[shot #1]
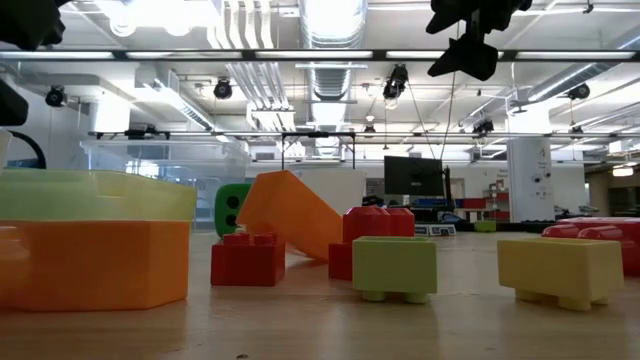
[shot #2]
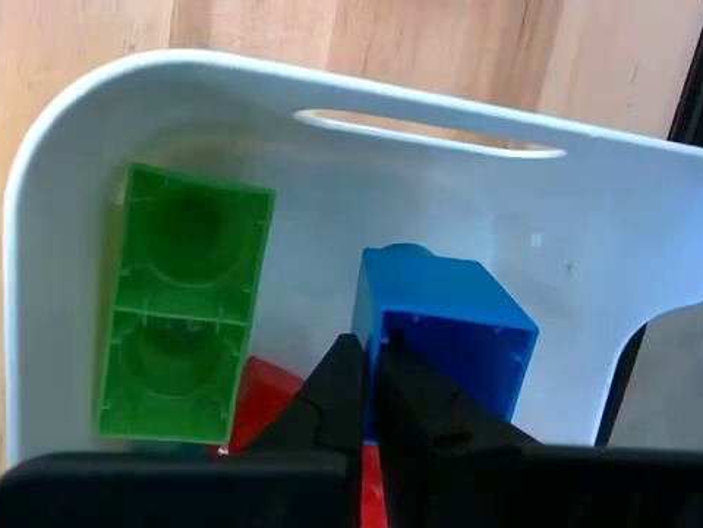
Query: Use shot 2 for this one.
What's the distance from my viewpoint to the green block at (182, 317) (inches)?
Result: 4.1 inches
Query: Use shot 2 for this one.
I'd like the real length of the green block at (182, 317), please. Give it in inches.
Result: 2.4 inches
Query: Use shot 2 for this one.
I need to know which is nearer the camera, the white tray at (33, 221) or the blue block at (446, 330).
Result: The white tray
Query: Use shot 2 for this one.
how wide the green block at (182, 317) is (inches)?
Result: 1.2 inches
